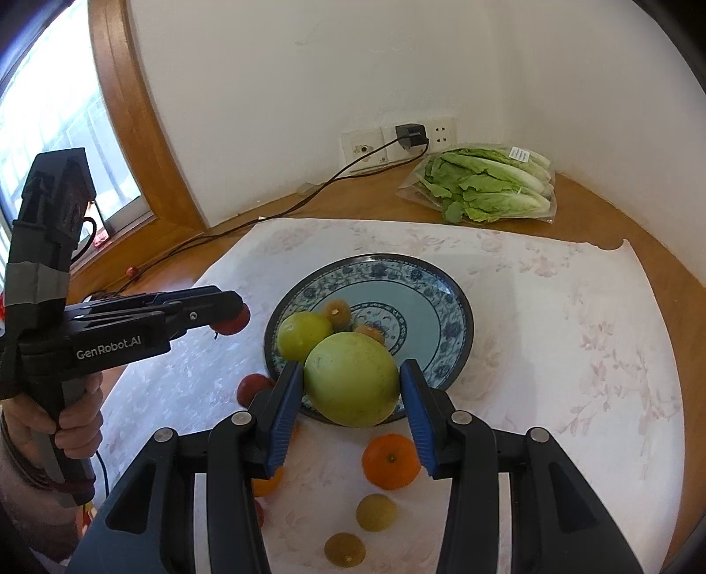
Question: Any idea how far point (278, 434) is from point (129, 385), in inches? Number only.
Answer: 12.0

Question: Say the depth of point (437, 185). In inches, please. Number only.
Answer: 13.7

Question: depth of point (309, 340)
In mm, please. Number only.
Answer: 190

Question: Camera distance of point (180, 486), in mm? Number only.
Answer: 50

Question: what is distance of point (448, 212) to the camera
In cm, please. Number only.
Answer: 33.5

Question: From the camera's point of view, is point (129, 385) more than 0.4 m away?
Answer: no

